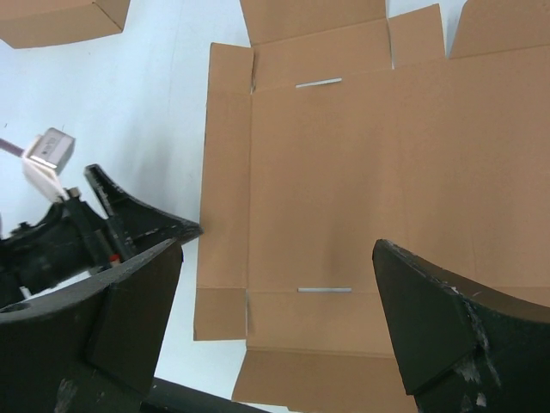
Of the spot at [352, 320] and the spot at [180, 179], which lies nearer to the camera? the spot at [352, 320]
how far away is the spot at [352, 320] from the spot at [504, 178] 21.6 cm
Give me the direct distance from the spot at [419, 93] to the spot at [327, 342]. 30.0 cm
